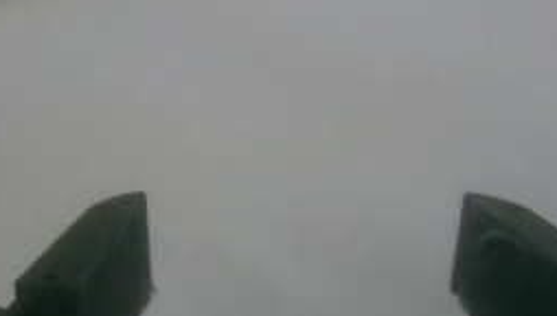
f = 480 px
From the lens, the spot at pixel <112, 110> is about 24cm away.
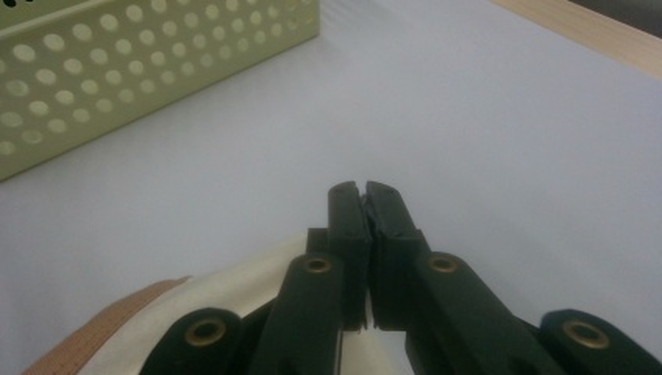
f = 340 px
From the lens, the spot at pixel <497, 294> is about 17cm away.
